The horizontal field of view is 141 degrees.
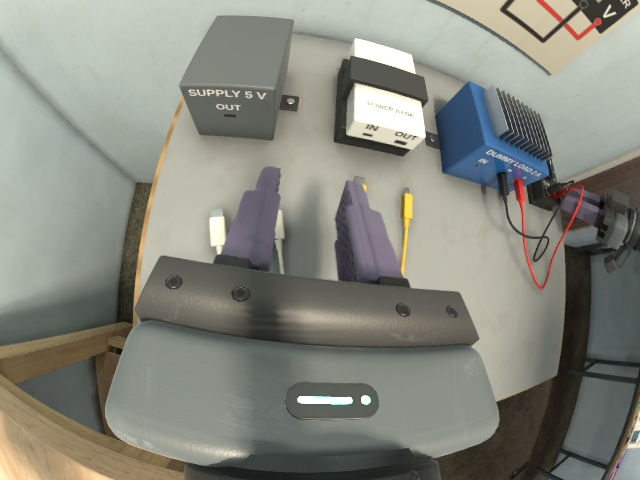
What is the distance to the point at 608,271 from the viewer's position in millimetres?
257

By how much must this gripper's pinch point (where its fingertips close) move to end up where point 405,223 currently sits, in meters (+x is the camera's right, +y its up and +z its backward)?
(0.103, -0.008, -0.131)

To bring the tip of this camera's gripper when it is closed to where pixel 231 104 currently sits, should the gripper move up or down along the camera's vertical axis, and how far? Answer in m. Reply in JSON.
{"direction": "up", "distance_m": 0.099}

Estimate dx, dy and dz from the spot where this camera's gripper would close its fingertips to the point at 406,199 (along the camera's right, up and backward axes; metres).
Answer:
(0.105, 0.019, -0.133)

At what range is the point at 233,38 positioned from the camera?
194 millimetres

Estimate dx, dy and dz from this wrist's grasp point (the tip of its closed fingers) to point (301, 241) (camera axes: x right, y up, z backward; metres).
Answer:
(-0.013, -0.029, -0.114)

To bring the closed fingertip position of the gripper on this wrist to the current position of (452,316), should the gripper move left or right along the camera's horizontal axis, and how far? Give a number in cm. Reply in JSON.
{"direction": "right", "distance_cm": 4.6}

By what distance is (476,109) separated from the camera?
23.8 cm

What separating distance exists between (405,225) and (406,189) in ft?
0.144

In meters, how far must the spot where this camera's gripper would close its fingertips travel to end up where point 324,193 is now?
0.130

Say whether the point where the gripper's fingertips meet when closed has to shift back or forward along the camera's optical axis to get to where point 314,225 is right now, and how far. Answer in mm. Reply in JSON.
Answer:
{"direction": "forward", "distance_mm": 119}

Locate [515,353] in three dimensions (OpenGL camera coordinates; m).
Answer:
(0.302, -0.176, -0.295)

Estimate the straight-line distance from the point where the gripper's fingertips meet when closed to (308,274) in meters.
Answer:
0.126

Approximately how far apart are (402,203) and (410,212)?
0.015 meters

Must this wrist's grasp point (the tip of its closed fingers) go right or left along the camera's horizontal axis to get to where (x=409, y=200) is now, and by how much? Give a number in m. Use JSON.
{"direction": "right", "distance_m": 0.109}

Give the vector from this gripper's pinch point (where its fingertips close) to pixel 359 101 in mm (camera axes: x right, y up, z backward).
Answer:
(46, 111, -81)

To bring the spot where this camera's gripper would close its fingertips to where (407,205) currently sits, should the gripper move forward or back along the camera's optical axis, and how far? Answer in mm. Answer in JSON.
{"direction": "forward", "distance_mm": 132}

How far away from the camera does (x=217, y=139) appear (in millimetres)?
267

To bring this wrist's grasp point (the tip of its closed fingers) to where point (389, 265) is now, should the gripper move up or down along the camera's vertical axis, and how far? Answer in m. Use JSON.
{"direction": "down", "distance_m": 0.037}
